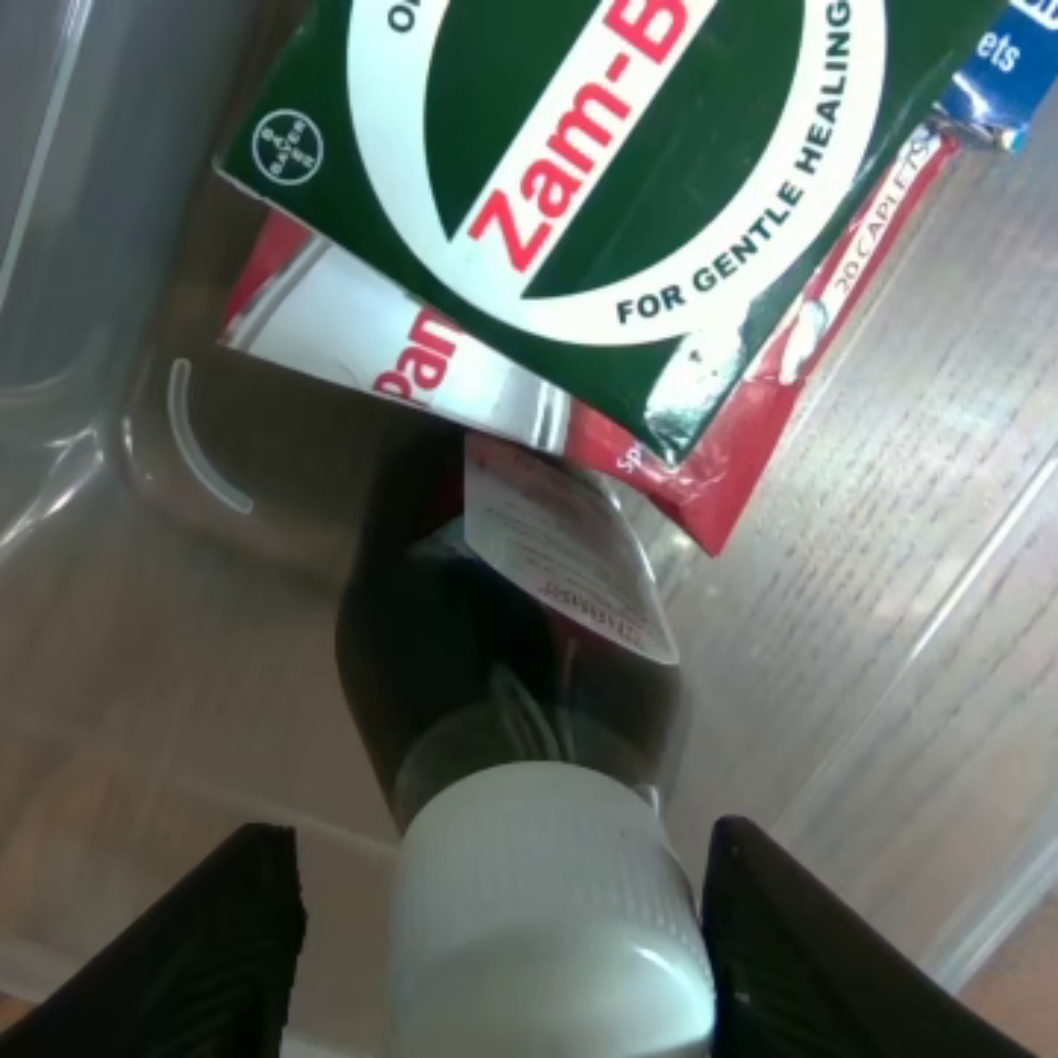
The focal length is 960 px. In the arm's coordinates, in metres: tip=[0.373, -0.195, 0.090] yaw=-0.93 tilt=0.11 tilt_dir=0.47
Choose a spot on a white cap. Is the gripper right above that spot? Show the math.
White cap: at (548, 959)
Spot straight below the gripper: (466, 868)
Error right in the picture ~ 0.007 m
Error up in the picture ~ 0.007 m (as if seen from straight overhead; perspective puts the point's pixel below the landing spot)
Picture right, in the arm's axes = (cos(yaw), sin(yaw)) = (cos(-0.93), sin(-0.93)) = (0.598, -0.802)
Picture up, in the arm's axes = (-sin(yaw), cos(yaw)) = (0.802, 0.598)
Move = error right * picture right + error up * picture up = 0.007 * (0.598, -0.802) + 0.007 * (0.802, 0.598) = (0.010, -0.001) m
Goal = tip + move = (0.373, -0.195) + (0.010, -0.001) = (0.383, -0.196) m
Distance to move = sqrt(0.010**2 + (-0.001)**2) = 0.010 m
Lined up (within 0.02 m)? 0.010 < 0.02, so yes
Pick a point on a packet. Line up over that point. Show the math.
Packet: at (589, 163)
Spot straight below the gripper: (466, 868)
Error right in the picture ~ 0.013 m
Error up in the picture ~ 0.066 m
Picture right, in the arm's axes = (cos(yaw), sin(yaw)) = (cos(-0.93), sin(-0.93)) = (0.598, -0.802)
Picture up, in the arm's axes = (-sin(yaw), cos(yaw)) = (0.802, 0.598)
Move = error right * picture right + error up * picture up = 0.013 * (0.598, -0.802) + 0.066 * (0.802, 0.598) = (0.061, 0.029) m
Goal = tip + move = (0.373, -0.195) + (0.061, 0.029) = (0.434, -0.166) m
Distance to move = sqrt(0.061**2 + 0.029**2) = 0.068 m
Lined up already (within 0.02 m)? 0.068 >= 0.02, so no
